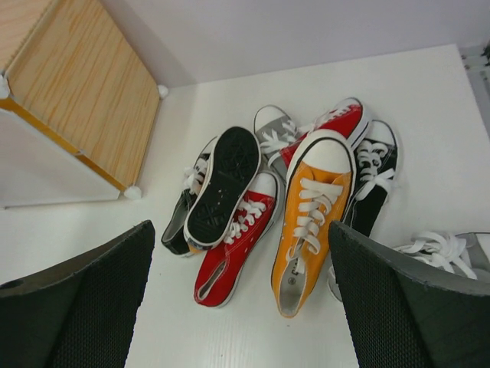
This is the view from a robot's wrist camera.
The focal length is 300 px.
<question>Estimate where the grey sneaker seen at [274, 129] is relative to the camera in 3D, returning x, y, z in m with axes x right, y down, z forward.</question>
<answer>(0.059, -0.104, 0.565)</answer>
